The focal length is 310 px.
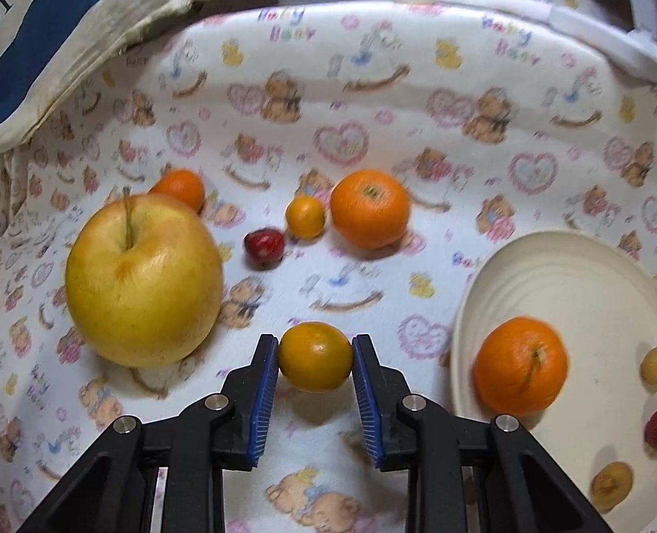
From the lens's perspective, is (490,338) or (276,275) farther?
(276,275)

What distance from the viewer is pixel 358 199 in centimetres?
17.6

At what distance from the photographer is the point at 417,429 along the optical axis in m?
0.07

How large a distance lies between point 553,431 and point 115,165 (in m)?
0.40

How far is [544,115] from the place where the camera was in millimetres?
140

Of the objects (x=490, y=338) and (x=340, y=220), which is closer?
(x=490, y=338)

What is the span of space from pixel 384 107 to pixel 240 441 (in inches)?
7.18

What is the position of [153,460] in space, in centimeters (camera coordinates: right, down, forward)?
(-4.5, 5.1, 6.0)

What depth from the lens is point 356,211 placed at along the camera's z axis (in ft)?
0.58

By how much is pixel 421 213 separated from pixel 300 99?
0.11 meters

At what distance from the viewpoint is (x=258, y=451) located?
0.226ft

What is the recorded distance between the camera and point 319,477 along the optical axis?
114 mm

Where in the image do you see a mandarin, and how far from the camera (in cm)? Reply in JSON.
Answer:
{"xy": [520, 366], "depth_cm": 10.2}

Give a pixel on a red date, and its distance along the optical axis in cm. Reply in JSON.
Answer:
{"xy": [264, 248], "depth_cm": 18.2}

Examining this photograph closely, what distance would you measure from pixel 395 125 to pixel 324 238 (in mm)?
88

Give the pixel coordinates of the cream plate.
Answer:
(609, 296)

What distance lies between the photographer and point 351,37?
0.14m

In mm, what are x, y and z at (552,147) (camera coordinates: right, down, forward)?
(146, -76, 152)

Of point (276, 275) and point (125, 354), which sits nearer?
point (125, 354)

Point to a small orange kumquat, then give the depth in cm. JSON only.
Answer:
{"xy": [315, 356], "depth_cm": 10.6}

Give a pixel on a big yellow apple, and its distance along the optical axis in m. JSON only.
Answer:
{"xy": [144, 280], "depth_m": 0.108}

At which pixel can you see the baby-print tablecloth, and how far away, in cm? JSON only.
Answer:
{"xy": [366, 99], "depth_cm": 16.8}

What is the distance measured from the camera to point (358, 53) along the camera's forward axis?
5.80 inches
